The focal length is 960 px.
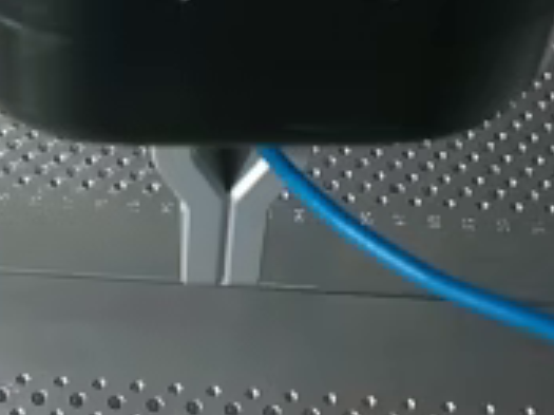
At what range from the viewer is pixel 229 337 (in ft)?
1.704

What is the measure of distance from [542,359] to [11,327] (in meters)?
0.285

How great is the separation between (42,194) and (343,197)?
0.601ft

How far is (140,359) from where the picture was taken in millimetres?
503

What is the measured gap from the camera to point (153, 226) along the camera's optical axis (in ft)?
1.849

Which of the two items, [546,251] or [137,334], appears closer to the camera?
[137,334]

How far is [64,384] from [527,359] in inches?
9.66

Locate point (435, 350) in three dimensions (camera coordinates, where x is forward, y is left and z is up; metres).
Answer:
(0.531, -0.084, -0.077)

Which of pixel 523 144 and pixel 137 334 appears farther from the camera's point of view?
pixel 523 144

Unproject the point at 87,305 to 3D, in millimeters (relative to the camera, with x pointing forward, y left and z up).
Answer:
(521, 104, -54)

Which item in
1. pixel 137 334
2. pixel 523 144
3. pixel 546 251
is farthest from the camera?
pixel 523 144

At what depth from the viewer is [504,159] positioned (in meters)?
0.632

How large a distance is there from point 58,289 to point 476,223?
0.822 ft

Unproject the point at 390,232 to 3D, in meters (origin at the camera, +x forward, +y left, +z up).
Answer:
(0.581, -0.066, -0.015)

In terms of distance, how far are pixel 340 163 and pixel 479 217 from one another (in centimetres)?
8.9

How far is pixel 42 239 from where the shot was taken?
548mm

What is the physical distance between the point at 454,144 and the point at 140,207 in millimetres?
207

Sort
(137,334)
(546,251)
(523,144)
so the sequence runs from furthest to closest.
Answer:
(523,144) → (546,251) → (137,334)

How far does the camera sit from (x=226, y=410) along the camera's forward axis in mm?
491

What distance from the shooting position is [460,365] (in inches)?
20.73

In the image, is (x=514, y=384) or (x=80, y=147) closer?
(x=514, y=384)

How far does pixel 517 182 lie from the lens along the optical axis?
62.0 centimetres

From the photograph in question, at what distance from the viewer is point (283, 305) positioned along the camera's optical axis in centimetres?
53.7
